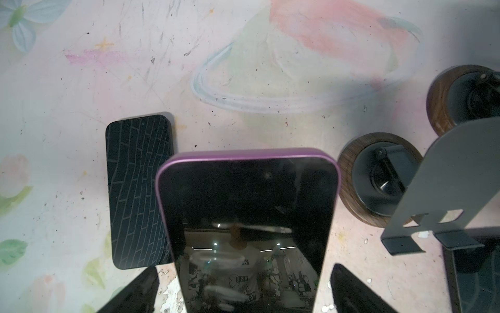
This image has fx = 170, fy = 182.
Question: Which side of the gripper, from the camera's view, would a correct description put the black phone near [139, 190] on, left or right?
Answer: Left.

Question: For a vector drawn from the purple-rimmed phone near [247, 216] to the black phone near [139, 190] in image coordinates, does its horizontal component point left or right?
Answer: Left.

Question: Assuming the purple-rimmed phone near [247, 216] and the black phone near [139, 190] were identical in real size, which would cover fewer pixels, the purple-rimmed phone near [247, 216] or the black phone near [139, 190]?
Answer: The black phone.

